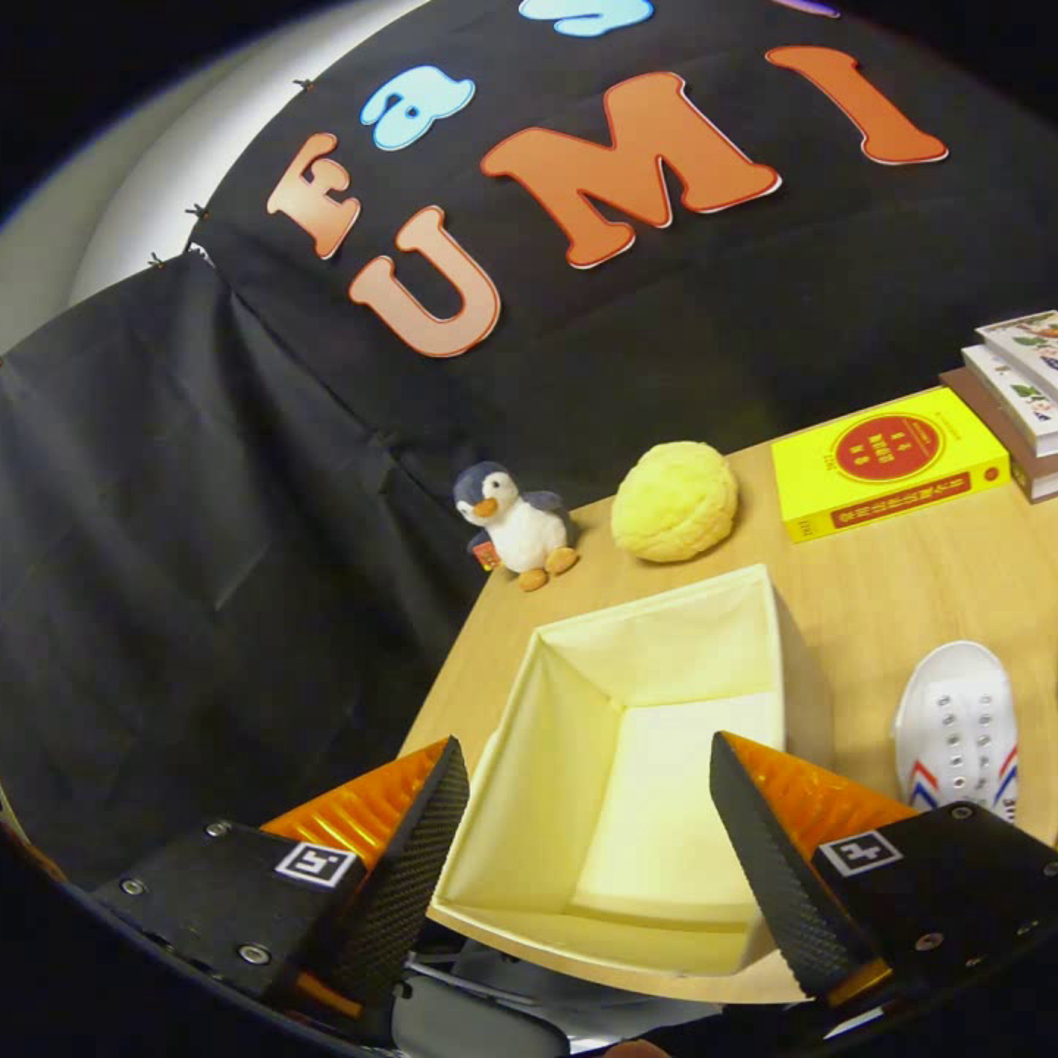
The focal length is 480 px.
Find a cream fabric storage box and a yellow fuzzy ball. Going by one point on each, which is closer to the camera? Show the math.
Cream fabric storage box: at (595, 872), depth ≈ 29.2 cm
Yellow fuzzy ball: at (673, 509), depth ≈ 51.9 cm
Comparison: 29.2 < 51.9
Closer to the camera: cream fabric storage box
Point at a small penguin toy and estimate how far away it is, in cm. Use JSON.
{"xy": [523, 519], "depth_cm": 68.3}
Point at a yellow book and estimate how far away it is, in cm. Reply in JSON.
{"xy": [908, 453], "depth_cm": 41.8}
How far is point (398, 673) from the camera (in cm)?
98.2
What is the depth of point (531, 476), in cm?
95.0
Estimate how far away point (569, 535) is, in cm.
74.3
